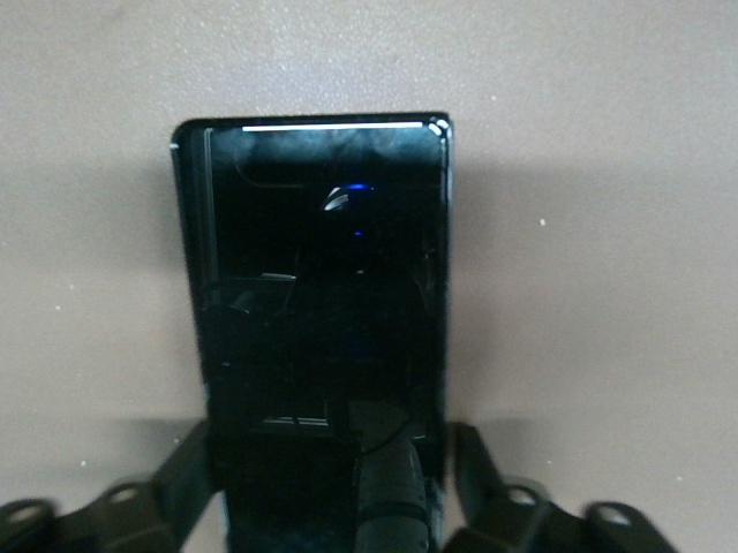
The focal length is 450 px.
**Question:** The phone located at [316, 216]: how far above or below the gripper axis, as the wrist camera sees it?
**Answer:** 81 millimeters up.

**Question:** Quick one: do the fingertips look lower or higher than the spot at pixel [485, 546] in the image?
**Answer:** Higher.

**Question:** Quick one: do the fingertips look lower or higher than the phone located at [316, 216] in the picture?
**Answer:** Lower.

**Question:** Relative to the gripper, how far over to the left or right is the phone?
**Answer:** 4 millimeters left.

